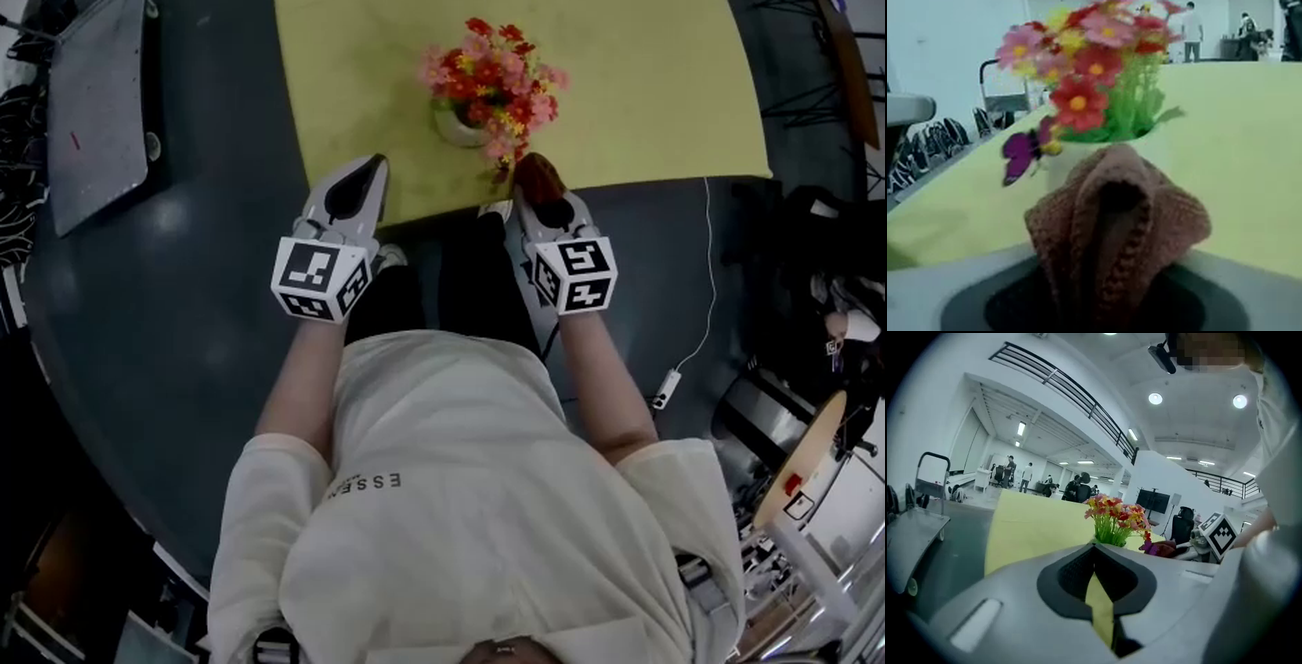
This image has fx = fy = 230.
Input: I need to know which is nearer the camera, the surface at (974, 102) or the surface at (926, 2).
Output: Looks like the surface at (926, 2).
Input: I need to know which is nearer the camera, the surface at (1044, 9) or the surface at (993, 21).
Output: Looks like the surface at (993, 21).
Input: I need to know which is nearer the camera, the surface at (986, 47) or the surface at (929, 5).
Output: Looks like the surface at (929, 5).
Input: I want to know how far the surface at (917, 14) is from the camera.
Output: Somewhere near 160 cm.
Input: What is the direct line distance between the surface at (929, 5) and the surface at (917, 14)?
Output: Just about 18 cm.
